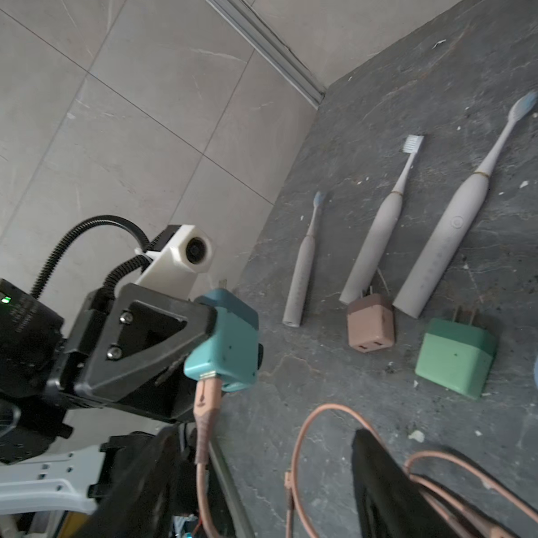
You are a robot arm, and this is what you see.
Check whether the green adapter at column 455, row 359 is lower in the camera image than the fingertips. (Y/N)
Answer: N
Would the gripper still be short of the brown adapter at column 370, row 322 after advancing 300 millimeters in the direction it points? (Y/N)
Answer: N
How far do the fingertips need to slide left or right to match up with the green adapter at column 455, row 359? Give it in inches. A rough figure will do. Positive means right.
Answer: +5
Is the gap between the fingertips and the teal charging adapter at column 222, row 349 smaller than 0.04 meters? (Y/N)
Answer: N
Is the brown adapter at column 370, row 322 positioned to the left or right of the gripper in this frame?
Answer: right
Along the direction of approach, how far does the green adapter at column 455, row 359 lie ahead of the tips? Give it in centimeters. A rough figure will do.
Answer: 10
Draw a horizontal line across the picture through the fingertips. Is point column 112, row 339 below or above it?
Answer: above
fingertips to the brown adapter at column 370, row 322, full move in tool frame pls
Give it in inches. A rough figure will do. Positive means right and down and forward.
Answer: (+4, +3, +7)
